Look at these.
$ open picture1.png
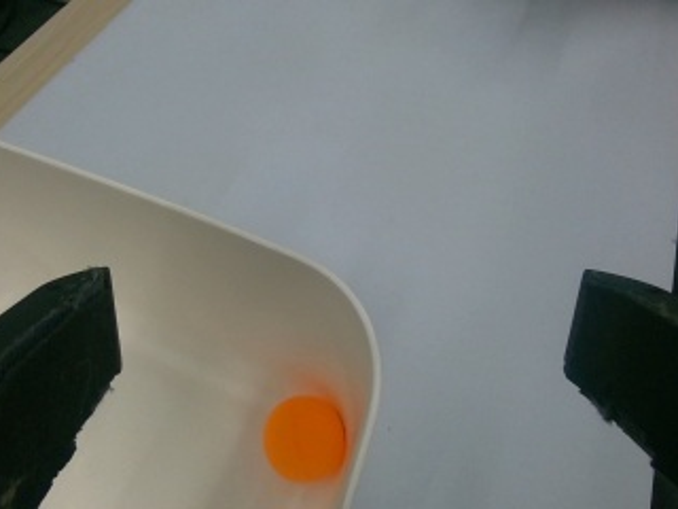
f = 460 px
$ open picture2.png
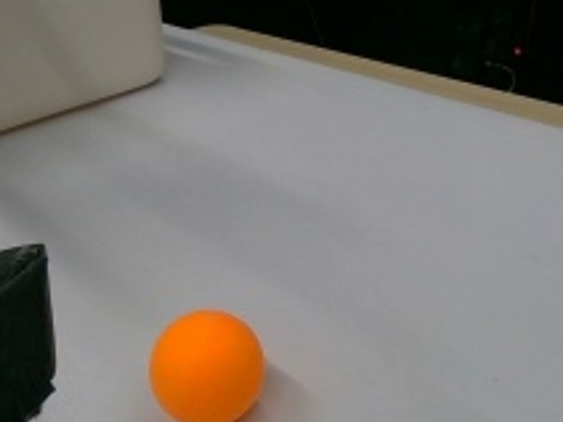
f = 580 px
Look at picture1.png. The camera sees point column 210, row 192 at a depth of 33cm.
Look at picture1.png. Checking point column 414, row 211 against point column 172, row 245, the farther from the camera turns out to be point column 414, row 211.
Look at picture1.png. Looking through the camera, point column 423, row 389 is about 27cm away.
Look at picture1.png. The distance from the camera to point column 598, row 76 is 40cm.
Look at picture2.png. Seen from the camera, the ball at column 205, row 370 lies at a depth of 18cm.
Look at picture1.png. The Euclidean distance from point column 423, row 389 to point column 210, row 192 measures 20cm.
